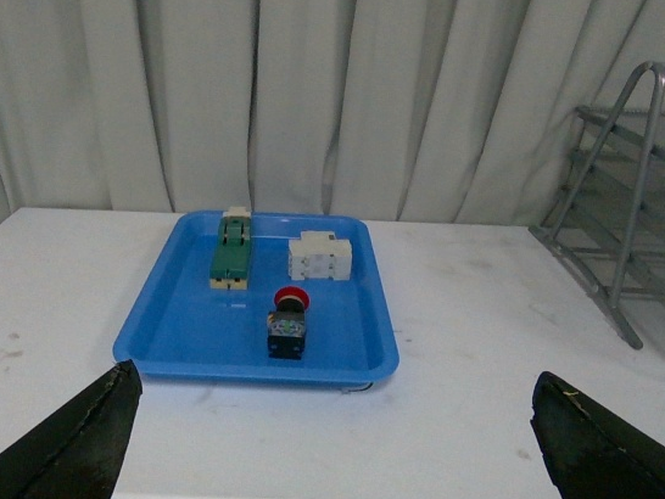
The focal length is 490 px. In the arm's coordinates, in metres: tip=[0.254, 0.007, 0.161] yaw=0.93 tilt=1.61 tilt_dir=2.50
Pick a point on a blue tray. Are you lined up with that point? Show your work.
Blue tray: at (188, 331)
Spot straight below the gripper: below the image
Gap right in the image ≈ -0.103 m
Gap up in the image ≈ 0.344 m
Image right, in the arm's axes = (cos(yaw), sin(yaw)) = (cos(0.93), sin(0.93)) = (0.598, 0.802)
Image up, in the arm's axes = (-sin(yaw), cos(yaw)) = (-0.802, 0.598)
Move = gap right * image right + gap up * image up = -0.103 * (0.598, 0.802) + 0.344 * (-0.802, 0.598) = (-0.337, 0.123) m
New position = tip + move = (0.254, 0.007) + (-0.337, 0.123) = (-0.083, 0.130) m
Distance to move = sqrt((-0.337)^2 + 0.123^2) = 0.359 m
Lined up (within 0.02 m)? 0.359 >= 0.02, so no
